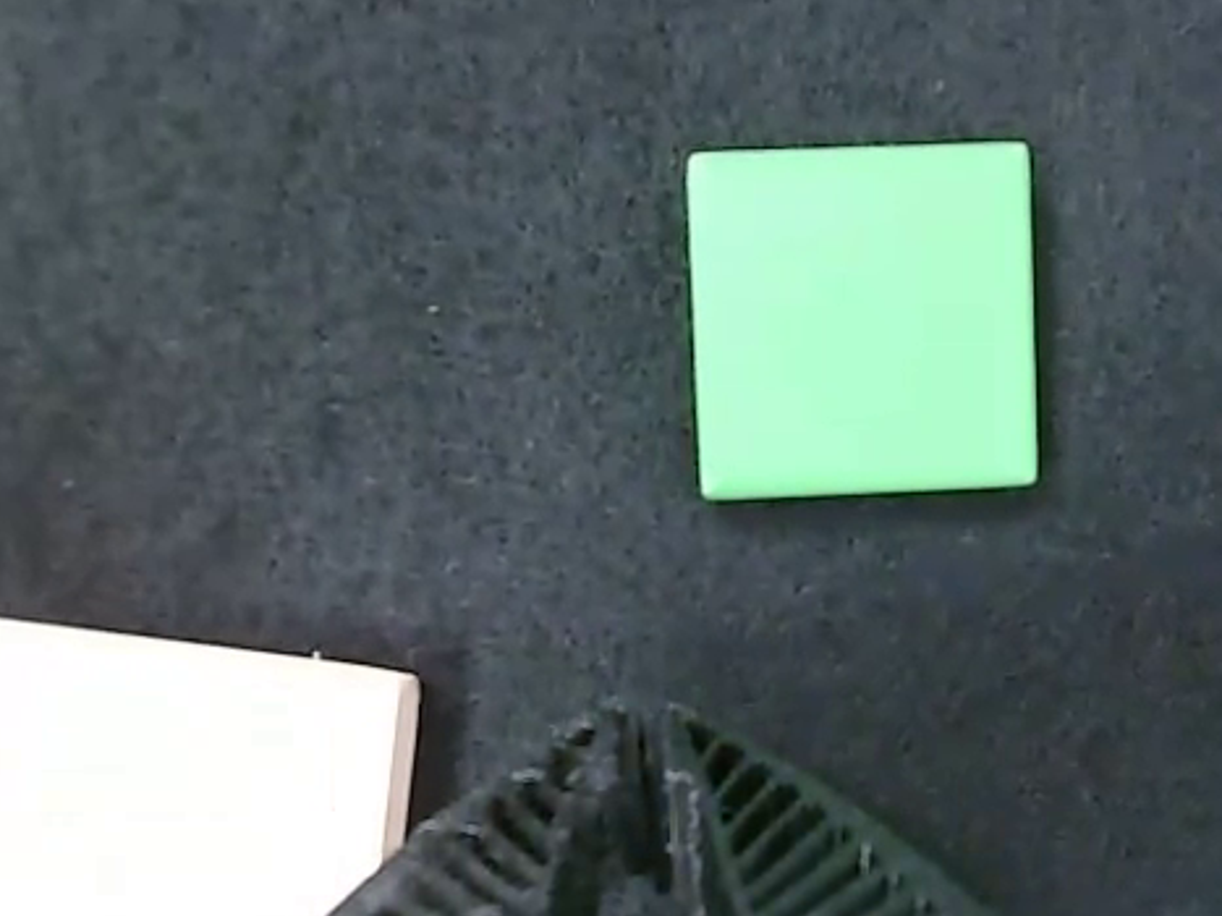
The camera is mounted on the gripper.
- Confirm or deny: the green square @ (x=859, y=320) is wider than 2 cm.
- yes
